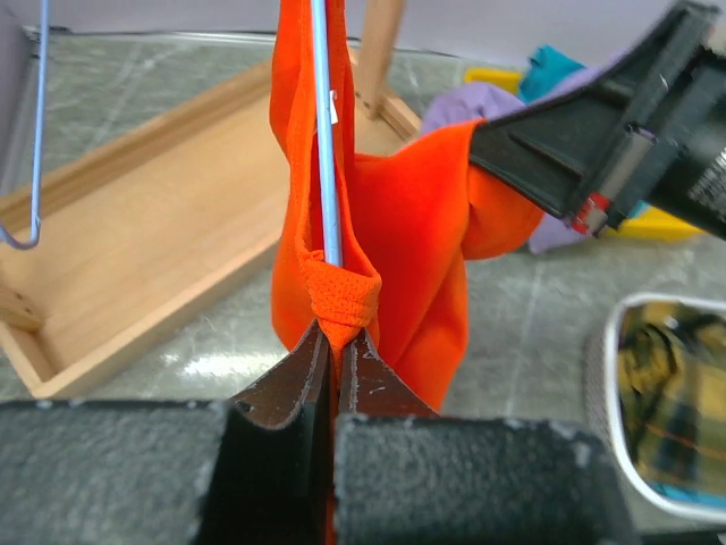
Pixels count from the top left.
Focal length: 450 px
(1) What's the depth of the shirt at (408, 249) in this frame (centimetres)? Format: JSON
Solution: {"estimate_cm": 25.9}
(2) Along the viewing direction, how far away is pixel (436, 212) (centimetres)? Format: JSON
Solution: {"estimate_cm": 26.1}
(3) Pixel (334, 145) or pixel (486, 522): which one is farther away from the camera? Format: JSON
Solution: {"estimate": "pixel (334, 145)"}
(4) Estimate how far from the lens pixel (281, 518) is. [centimetres] Format: JSON
Solution: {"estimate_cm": 6.0}
